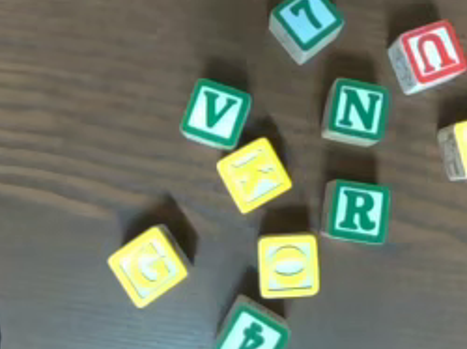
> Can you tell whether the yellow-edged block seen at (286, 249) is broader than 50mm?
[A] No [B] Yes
A
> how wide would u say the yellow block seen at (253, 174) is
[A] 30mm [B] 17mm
A
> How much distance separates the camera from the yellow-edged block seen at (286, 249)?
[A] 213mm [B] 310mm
B
